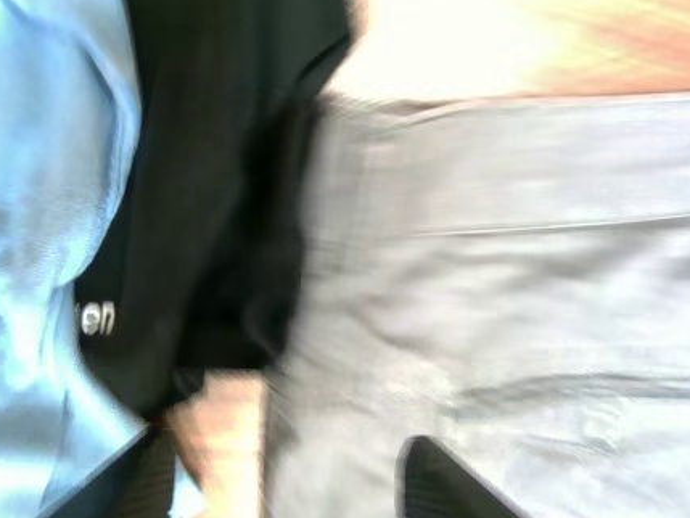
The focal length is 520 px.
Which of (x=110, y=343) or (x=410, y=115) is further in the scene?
(x=410, y=115)

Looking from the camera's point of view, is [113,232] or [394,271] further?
[394,271]

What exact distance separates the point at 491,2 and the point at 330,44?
5.5 centimetres

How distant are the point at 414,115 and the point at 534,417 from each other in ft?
0.423

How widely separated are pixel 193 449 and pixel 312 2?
0.522ft

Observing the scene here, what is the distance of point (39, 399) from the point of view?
142mm

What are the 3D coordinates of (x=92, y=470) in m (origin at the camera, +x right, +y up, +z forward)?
(-0.081, -0.068, 0.159)

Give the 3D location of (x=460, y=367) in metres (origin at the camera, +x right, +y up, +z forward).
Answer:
(0.044, -0.041, 0.203)

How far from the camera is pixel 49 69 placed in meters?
0.128

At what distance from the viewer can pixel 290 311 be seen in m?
0.181

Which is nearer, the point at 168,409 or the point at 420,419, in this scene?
the point at 168,409

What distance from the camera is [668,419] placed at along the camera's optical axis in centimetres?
22.8

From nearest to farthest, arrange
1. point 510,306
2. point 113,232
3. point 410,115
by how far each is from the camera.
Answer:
1. point 113,232
2. point 410,115
3. point 510,306

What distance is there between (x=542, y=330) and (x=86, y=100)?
175 mm

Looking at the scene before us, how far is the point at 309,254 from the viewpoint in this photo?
0.177m

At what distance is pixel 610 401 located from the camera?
221 mm

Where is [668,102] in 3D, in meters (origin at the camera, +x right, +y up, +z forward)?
(0.112, 0.054, 0.193)

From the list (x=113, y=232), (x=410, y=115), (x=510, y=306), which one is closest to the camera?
(x=113, y=232)

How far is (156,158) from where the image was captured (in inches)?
5.44

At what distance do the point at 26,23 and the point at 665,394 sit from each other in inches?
10.26

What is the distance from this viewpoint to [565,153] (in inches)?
7.50

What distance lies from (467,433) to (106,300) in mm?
147

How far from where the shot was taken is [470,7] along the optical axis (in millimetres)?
172
